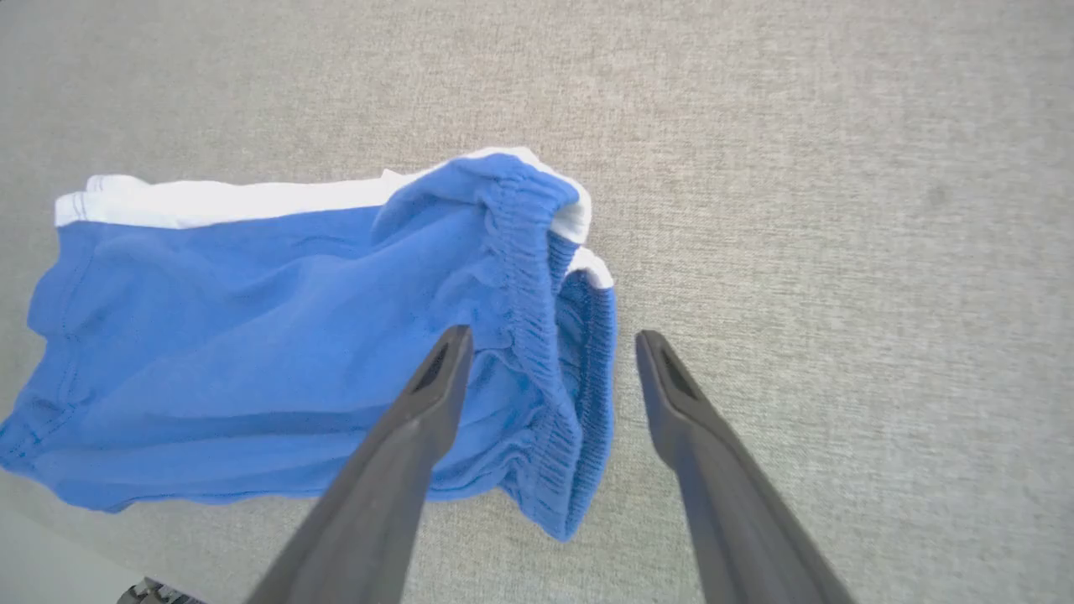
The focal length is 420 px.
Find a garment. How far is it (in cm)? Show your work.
Position in the image: (244, 307)
Edges: (301, 495), (321, 184)
Apparent span = √((321 − 301)² + (495 − 184)²) = 312 px
Real span ≈ 13.7 cm
Distance from the camera = focal length × real span ÷ apparent span = 420 × 13.7 ÷ 312 = 18.4 cm
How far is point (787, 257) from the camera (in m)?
0.143
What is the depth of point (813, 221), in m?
0.143
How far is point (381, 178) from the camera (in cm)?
18.5
